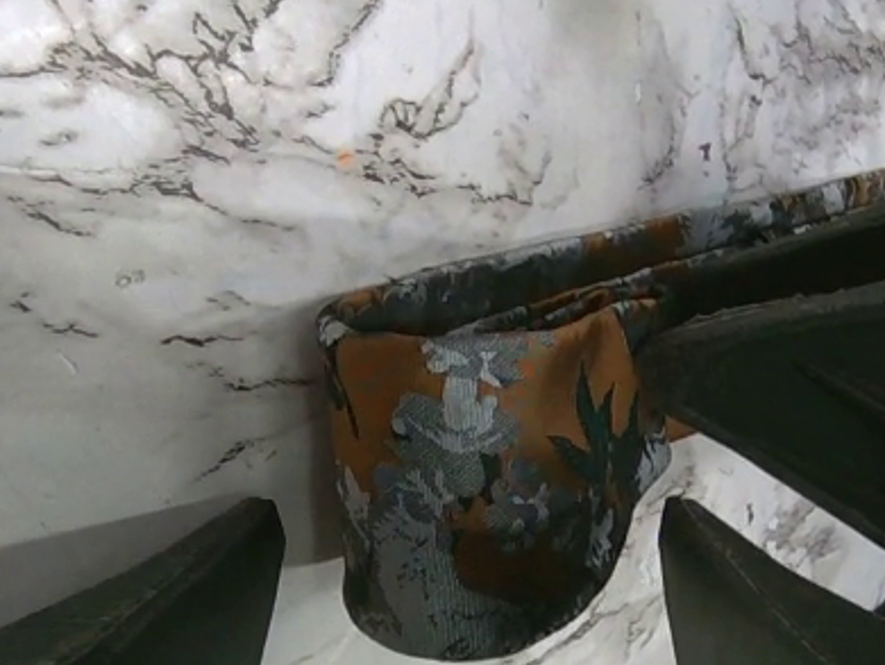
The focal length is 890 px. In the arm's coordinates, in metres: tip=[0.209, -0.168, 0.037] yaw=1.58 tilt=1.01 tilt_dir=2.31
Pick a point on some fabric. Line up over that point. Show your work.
Fabric: at (502, 445)
Where the gripper would land: (466, 518)
Error right in the image: about -0.004 m
Error up in the image: about 0.016 m
Image right, in the arm's axes = (cos(yaw), sin(yaw)) = (cos(1.58), sin(1.58)) = (-0.009, 1.000)
Image up, in the arm's axes = (-sin(yaw), cos(yaw)) = (-1.000, -0.009)
Move = error right * image right + error up * image up = -0.004 * (-0.009, 1.000) + 0.016 * (-1.000, -0.009) = (-0.016, -0.004) m
Target = tip + move = (0.209, -0.168) + (-0.016, -0.004) = (0.193, -0.172) m
Length of the move = sqrt((-0.016)^2 + (-0.004)^2) = 0.016 m
Lined up before the move (within 0.02 m)? 0.016 < 0.02, so yes
